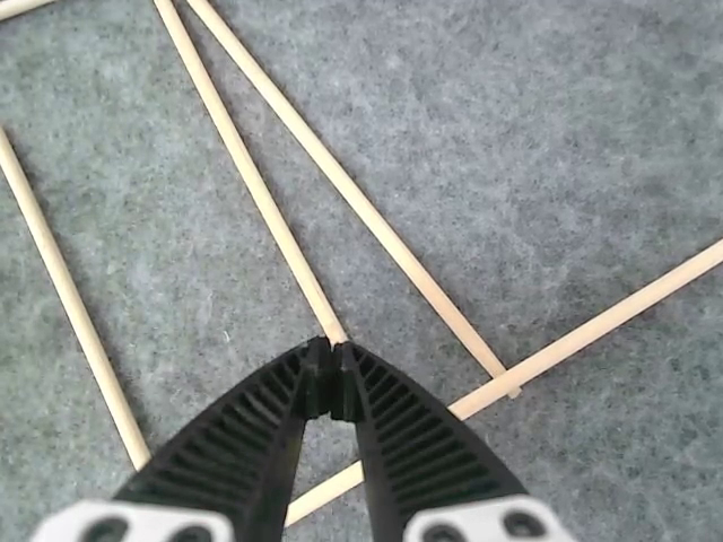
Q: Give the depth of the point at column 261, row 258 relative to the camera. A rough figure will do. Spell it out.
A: Seventeen centimetres
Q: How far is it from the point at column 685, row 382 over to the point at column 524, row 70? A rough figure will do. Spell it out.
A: Eleven centimetres
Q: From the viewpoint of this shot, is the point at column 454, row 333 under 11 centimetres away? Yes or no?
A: No
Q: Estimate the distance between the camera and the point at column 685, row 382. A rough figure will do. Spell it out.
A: Fifteen centimetres
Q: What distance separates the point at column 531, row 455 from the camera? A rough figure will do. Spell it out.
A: Sixteen centimetres
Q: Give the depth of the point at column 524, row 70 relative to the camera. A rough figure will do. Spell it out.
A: Seventeen centimetres
